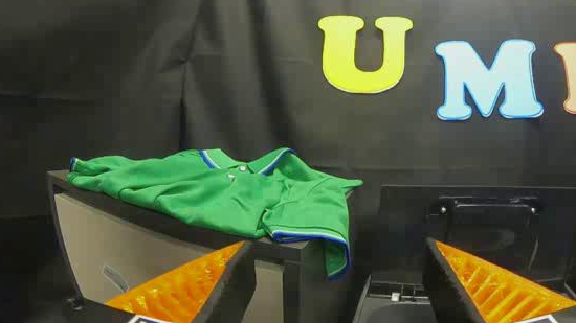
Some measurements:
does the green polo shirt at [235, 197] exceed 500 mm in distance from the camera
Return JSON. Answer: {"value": false}
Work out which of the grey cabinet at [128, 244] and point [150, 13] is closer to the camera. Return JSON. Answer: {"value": "grey cabinet at [128, 244]"}
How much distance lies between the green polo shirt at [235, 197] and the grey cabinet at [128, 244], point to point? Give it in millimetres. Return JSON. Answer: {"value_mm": 146}
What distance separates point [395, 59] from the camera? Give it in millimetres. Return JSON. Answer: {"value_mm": 1058}
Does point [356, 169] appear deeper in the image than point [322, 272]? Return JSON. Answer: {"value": true}
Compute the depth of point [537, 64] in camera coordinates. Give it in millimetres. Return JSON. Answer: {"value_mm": 873}
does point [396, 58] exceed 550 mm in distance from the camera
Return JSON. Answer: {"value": true}
